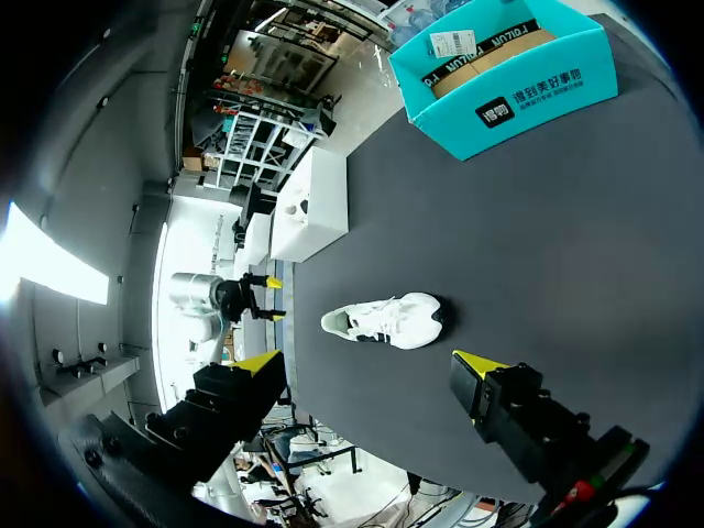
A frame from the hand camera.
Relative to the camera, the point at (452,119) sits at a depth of 29.5 cm.
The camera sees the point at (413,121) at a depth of 30.6 cm.
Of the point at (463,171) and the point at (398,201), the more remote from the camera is the point at (398,201).
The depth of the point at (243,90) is 206.6 cm.
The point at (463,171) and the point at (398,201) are 18.5 cm apart.
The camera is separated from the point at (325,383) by 74.6 cm.
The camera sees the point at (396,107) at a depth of 183.8 cm.
